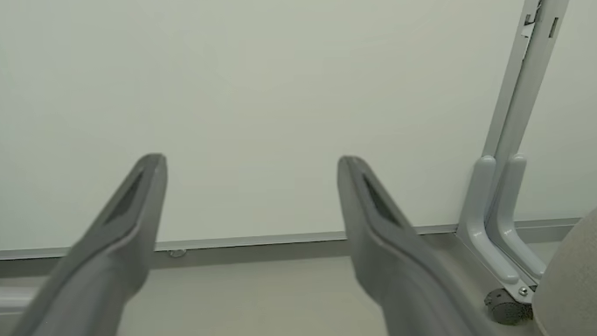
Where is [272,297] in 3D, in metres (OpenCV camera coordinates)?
(-0.049, 0.238, 0.800)

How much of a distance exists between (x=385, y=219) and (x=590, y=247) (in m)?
0.620

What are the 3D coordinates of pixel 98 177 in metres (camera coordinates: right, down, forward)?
(-0.332, 0.017, 0.682)

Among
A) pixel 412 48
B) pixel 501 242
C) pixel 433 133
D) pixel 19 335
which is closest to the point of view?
pixel 19 335

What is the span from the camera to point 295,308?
0.784 meters

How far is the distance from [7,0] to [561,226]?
1134mm

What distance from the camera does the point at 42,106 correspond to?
0.603m

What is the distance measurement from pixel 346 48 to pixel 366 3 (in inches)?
2.86

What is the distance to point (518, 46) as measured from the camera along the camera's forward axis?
2.555 feet

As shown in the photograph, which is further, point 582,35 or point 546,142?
point 546,142

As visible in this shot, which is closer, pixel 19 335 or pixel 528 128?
pixel 19 335

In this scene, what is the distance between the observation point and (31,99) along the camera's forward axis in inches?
23.36

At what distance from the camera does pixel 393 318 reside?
0.081 meters

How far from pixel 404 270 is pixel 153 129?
2.116 feet

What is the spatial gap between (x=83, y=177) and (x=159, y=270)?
0.829 feet

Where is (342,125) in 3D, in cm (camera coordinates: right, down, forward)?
(7.5, -7.3, 75.7)

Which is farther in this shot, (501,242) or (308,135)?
(501,242)

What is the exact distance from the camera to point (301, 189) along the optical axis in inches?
31.33

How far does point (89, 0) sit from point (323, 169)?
0.470 metres

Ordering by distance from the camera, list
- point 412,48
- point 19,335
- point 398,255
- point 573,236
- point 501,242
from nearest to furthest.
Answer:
point 19,335
point 398,255
point 573,236
point 412,48
point 501,242

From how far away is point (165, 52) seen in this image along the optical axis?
2.027 ft

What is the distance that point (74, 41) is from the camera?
22.58 inches

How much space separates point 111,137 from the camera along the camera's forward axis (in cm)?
65.6
